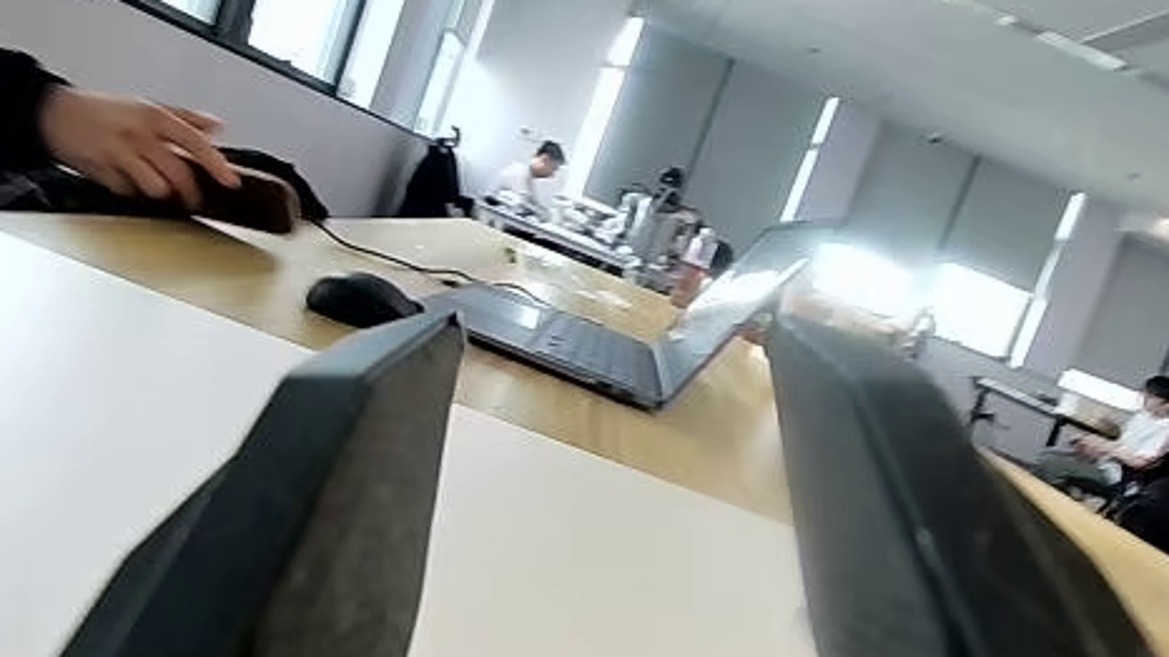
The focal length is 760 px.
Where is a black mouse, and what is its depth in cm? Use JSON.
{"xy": [357, 299], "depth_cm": 48.3}
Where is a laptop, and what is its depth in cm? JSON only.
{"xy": [553, 349], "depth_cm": 59.6}
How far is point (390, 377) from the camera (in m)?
0.07
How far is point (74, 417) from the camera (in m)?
0.24
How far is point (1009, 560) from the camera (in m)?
0.06
